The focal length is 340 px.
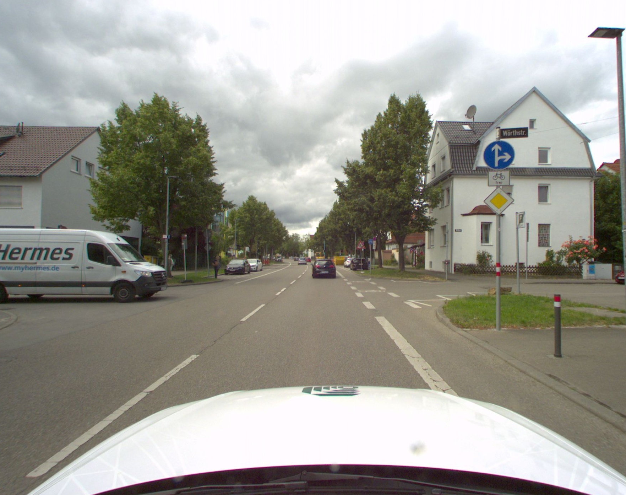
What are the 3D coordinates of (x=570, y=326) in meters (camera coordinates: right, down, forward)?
(5.30, 1.60, 6.86)

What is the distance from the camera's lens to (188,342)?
250 inches

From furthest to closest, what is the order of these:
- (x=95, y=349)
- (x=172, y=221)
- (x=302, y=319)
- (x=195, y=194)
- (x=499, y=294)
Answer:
(x=172, y=221) → (x=195, y=194) → (x=499, y=294) → (x=302, y=319) → (x=95, y=349)

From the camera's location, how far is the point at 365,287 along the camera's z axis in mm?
17346

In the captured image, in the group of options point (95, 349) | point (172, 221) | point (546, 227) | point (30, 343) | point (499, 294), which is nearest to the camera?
point (95, 349)

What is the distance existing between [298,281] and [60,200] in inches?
693

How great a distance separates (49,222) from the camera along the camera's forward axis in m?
23.6

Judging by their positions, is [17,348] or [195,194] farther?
[195,194]

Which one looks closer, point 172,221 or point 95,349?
point 95,349

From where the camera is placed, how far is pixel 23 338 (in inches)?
272

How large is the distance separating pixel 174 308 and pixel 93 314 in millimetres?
2070

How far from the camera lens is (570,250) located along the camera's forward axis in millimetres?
24022

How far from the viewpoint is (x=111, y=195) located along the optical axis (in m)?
18.9

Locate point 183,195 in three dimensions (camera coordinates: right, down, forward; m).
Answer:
(-7.95, -3.15, 21.71)

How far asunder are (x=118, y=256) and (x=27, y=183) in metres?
16.0

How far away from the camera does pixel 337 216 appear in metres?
63.1

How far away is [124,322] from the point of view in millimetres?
8495

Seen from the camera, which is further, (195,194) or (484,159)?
(195,194)

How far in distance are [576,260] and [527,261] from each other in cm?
368

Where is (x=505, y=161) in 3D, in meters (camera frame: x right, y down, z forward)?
(3.88, -1.70, 6.81)

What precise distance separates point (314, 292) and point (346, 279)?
29.7ft

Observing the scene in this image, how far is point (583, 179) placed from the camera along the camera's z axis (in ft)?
84.5

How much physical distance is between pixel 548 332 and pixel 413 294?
24.1 ft
